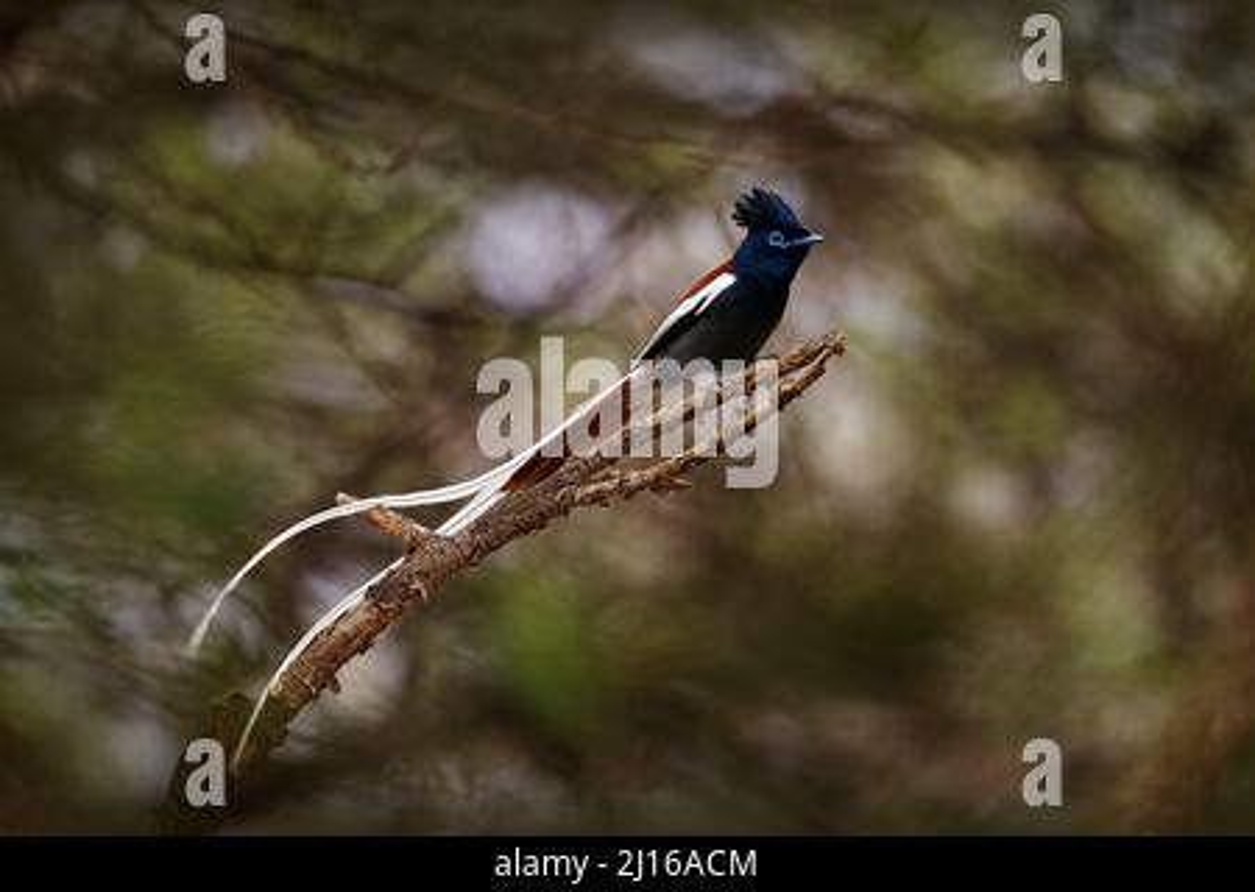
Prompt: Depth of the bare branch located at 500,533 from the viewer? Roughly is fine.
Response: 108 centimeters

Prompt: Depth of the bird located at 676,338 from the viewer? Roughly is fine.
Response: 117 centimeters

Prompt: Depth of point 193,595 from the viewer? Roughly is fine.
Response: 115 centimeters

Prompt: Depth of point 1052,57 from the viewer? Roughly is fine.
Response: 130 centimeters

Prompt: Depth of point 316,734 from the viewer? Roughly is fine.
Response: 119 centimeters

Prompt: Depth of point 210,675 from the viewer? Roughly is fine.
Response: 115 centimeters

